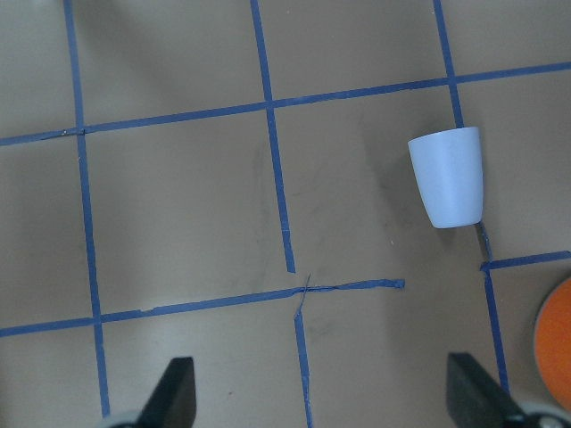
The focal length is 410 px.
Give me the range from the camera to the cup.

17.8 inches.

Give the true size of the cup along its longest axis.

4.2 inches.

